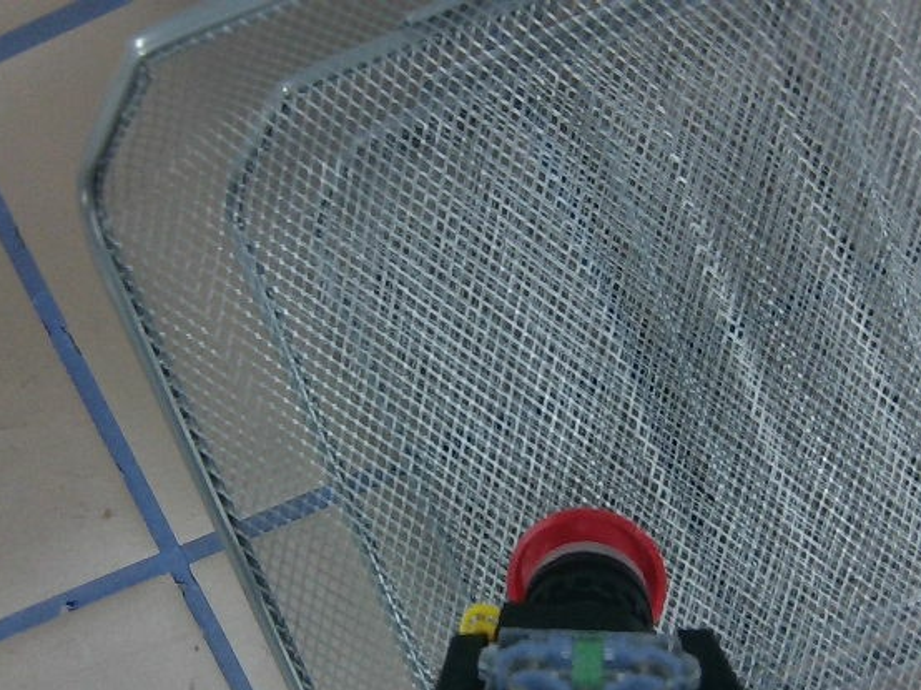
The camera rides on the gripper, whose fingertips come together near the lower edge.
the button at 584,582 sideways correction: 2mm right
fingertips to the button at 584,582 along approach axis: 12mm
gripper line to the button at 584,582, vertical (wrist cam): 16mm up
